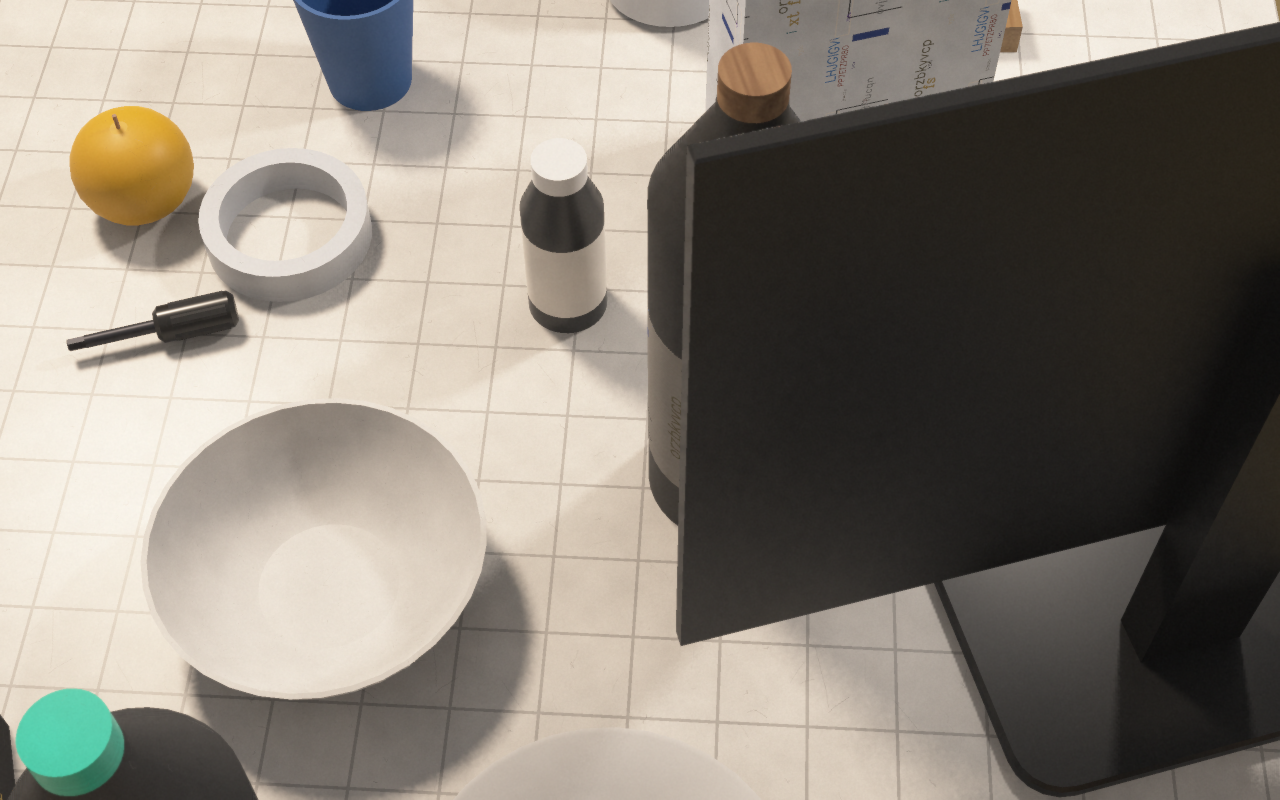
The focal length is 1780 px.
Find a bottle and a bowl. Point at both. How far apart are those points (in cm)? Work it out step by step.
Bottle: pixel (563, 239), depth ≈ 96.2 cm
Bowl: pixel (313, 548), depth ≈ 94.9 cm
Difference across the image ≈ 21.3 cm
Depth difference = 96.2 − 94.9 = 1.3 cm
Distance = √(difference across the image² + depth difference²) = √(21.3² + 1.3²) = 21.3 cm
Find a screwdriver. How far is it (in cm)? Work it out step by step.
Pixel: (173, 321)
Edge pixels: (67, 345), (236, 307)
Size in the image = √((236 − 67)² + (345 − 307)²) = 173 px
Actual size ≈ 9.8 cm
Depth = focal length × actual size ÷ size in the image = 1780 × 9.8 ÷ 173 = 100.8 cm
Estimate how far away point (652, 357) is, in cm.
86.4
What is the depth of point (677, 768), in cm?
86.5
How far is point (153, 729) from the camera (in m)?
0.61
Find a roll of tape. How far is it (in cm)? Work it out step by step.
Pixel: (270, 179)
Edge pixels: (203, 241), (368, 208)
Size in the image = √((368 − 203)² + (241 − 208)²) = 168 px
Actual size ≈ 9.8 cm
Depth = focal length × actual size ÷ size in the image = 1780 × 9.8 ÷ 168 = 103.8 cm
